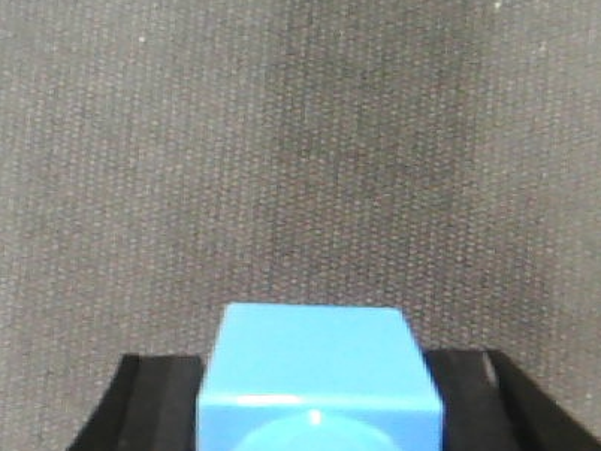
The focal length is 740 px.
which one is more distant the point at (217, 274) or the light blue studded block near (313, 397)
point at (217, 274)
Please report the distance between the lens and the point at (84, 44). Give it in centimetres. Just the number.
19.1
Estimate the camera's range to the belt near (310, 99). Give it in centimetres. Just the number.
18.8
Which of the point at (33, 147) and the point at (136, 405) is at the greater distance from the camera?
point at (33, 147)
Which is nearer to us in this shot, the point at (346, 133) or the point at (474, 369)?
point at (474, 369)
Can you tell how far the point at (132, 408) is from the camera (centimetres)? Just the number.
9.9
